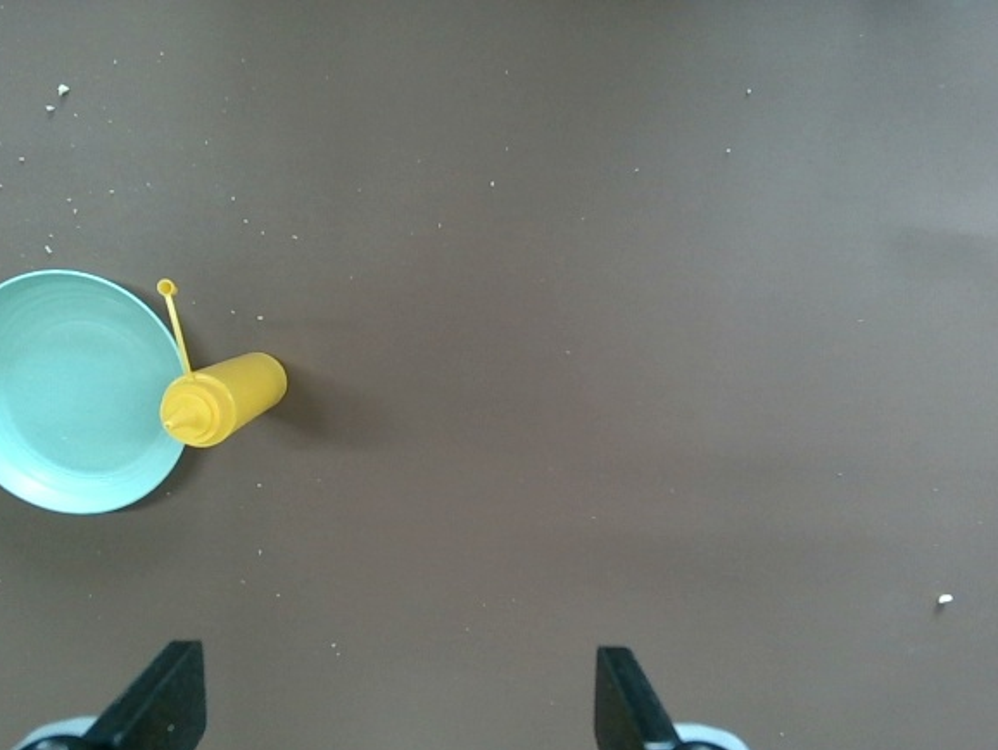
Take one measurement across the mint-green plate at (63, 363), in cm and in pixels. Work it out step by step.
Physical size ~ 19.6 cm
Edge pixels: (61, 270), (66, 512)
Size in the image = sqrt((66 - 61)**2 + (512 - 270)**2) = 242 px
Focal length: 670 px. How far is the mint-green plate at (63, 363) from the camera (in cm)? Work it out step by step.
Distance = focal length * physical size / size in the image = 670 * 19.6 / 242 = 54.3 cm
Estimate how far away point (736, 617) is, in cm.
58.9
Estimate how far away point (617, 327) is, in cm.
54.3
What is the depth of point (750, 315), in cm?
54.1
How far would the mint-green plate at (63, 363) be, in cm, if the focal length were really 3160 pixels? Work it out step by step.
Distance = focal length * physical size / size in the image = 3160 * 19.6 / 242 = 255.9 cm
